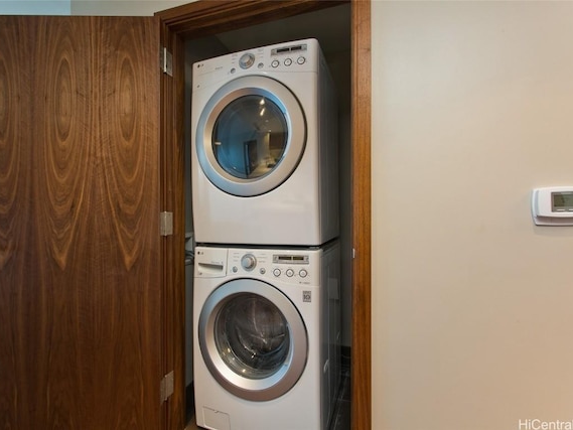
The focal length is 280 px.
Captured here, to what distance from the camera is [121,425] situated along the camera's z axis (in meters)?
1.27

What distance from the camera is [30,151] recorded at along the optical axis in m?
1.24

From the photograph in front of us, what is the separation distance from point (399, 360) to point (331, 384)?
597mm

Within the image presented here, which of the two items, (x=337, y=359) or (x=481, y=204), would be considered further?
(x=337, y=359)

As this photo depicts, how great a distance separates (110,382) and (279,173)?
1.22 meters

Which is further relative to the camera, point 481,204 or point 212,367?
point 212,367

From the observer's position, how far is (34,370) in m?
1.25

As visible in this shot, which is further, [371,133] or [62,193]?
[62,193]

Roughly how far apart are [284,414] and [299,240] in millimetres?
766

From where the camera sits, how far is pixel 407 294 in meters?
1.01

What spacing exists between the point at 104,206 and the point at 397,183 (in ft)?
4.08

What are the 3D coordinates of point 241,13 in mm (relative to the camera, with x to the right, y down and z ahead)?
(-206, -906, 1268)

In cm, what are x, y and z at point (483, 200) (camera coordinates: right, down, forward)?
(65, -5, 95)

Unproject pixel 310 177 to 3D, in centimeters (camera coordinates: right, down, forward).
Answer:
(10, -16, 123)

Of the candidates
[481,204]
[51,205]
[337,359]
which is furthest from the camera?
[337,359]

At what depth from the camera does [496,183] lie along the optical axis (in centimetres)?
94

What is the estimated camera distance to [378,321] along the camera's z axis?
3.42 ft

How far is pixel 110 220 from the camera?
1.26 m

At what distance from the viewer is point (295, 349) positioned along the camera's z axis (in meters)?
1.22

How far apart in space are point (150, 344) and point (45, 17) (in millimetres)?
1539

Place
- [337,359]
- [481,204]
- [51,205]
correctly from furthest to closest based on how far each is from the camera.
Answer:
1. [337,359]
2. [51,205]
3. [481,204]

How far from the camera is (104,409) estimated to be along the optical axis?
4.14ft

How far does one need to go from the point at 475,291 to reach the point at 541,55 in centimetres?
77
